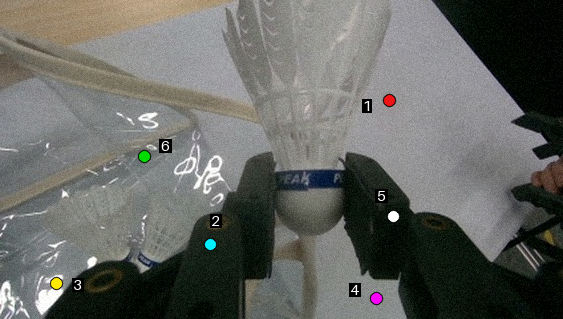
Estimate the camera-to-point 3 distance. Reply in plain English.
That's 10.0 inches.
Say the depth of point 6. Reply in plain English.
I'd say 12.0 inches.
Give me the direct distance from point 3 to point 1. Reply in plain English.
Approximately 17.7 inches.
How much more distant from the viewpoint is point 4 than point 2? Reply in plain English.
10.5 inches behind.
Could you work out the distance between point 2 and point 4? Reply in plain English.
roughly 12.9 inches
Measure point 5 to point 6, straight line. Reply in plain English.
It's about 11.3 inches.
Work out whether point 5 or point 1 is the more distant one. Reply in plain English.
I think point 1.
